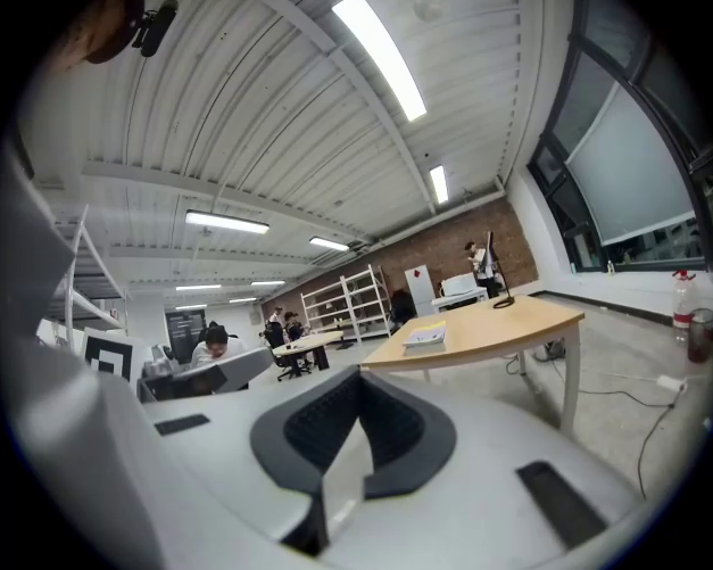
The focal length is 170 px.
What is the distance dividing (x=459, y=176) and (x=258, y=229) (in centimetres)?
384.6

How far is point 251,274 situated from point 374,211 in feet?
14.253

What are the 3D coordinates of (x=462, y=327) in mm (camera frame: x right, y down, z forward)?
(610, 246, 884)

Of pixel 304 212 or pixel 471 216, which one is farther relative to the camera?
pixel 471 216

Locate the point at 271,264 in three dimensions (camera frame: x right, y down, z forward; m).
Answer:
(-2.566, -0.609, 4.814)

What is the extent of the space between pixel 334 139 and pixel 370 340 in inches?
179.28

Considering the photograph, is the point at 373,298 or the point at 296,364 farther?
the point at 373,298

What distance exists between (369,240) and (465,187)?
2814 millimetres

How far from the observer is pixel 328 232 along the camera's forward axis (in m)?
3.997

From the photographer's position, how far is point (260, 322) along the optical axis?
6.018 metres

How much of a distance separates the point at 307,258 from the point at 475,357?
203.93 inches

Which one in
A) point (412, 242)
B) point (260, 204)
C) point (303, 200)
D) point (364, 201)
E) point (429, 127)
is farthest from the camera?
point (412, 242)

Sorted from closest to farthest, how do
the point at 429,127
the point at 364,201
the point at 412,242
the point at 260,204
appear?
the point at 429,127
the point at 260,204
the point at 364,201
the point at 412,242

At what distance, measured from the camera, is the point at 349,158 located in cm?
194.2

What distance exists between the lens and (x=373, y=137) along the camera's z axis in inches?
65.27

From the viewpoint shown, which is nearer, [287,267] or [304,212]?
[304,212]

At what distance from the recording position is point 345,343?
5000 millimetres

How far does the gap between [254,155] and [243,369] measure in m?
2.257

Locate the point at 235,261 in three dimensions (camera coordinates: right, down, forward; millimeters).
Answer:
(-2782, -541, 3455)

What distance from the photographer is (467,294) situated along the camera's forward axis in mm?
2173

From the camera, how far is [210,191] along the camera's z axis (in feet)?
5.049

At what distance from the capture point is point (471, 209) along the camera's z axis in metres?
3.597

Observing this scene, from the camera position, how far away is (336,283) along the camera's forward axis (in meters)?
5.142
